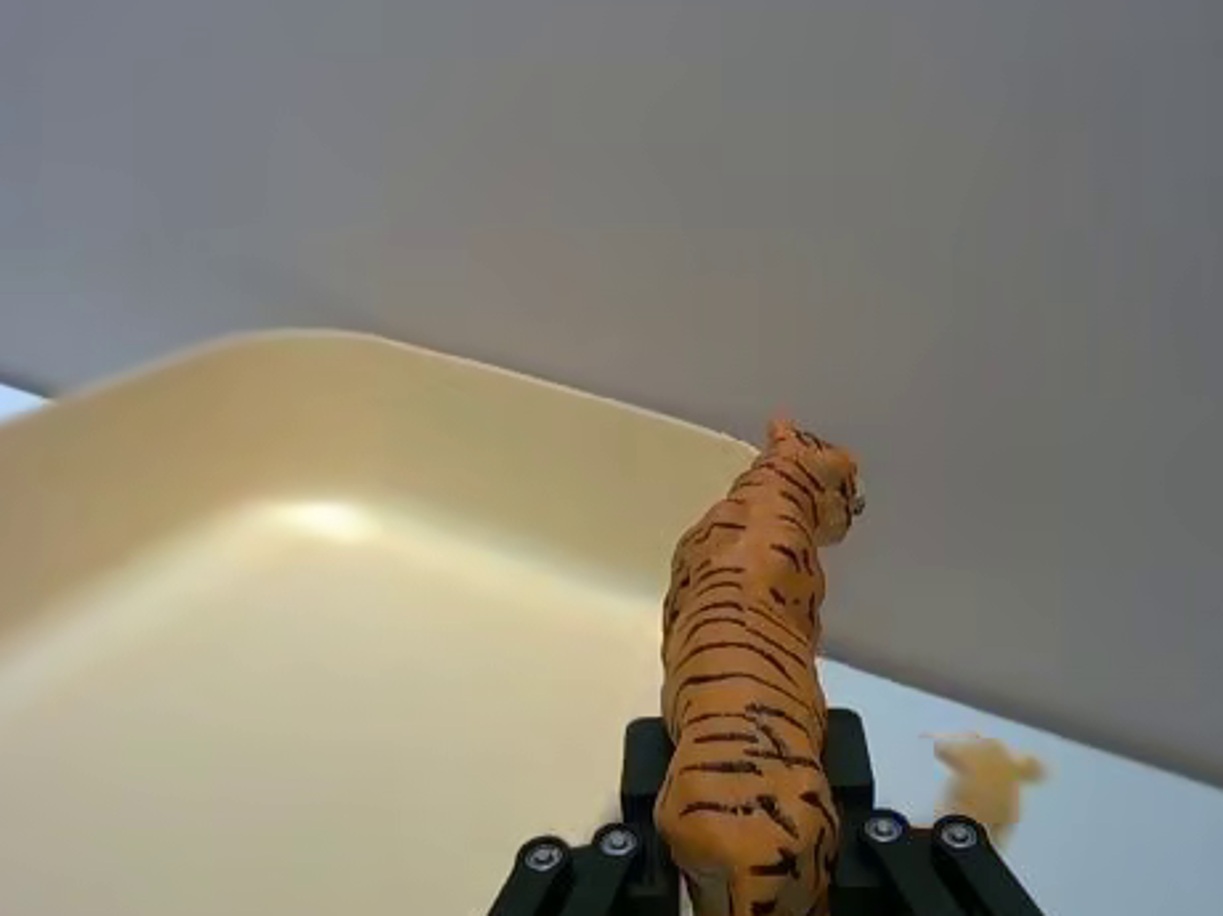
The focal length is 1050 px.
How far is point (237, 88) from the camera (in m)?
0.400
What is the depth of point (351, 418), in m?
0.421
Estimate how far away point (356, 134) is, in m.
0.391
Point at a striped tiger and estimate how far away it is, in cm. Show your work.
Pixel: (749, 683)
Edge pixels: (662, 685), (824, 699)
Size in the image = √((824 - 662)² + (699 - 685)²) = 163 px
Physical size ≈ 2.5 cm
Distance = focal length × physical size / size in the image = 1050 × 2.5 / 163 = 16.1 cm
